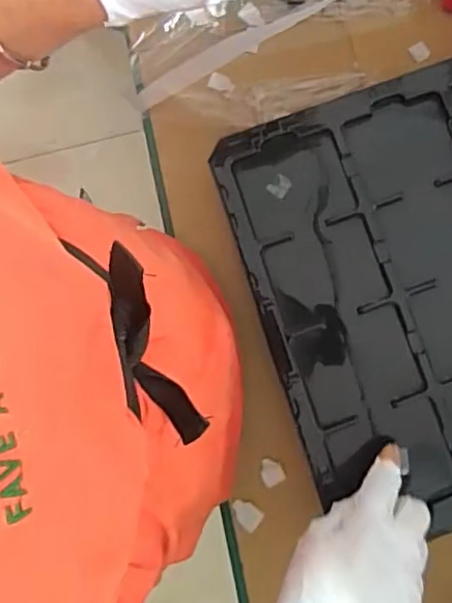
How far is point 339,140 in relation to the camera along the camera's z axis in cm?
49.4

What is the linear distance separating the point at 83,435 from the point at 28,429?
1.19 inches

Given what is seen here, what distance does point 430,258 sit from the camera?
1.606ft

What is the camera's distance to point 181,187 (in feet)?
1.93

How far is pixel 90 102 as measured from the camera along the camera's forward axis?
56.06 inches

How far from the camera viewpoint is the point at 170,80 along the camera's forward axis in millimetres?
548

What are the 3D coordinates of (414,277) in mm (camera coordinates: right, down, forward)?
(167, -23, 492)

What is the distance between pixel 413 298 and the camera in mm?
491

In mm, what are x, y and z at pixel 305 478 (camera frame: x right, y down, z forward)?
(77, 152, 549)

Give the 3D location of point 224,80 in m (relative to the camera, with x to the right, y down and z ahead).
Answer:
(0.000, -0.228, 0.569)

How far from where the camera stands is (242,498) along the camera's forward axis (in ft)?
1.85

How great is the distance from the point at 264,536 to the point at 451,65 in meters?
0.46

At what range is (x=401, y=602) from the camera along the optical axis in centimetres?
39.7

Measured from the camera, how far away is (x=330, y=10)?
1.796 feet

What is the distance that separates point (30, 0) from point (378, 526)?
405mm
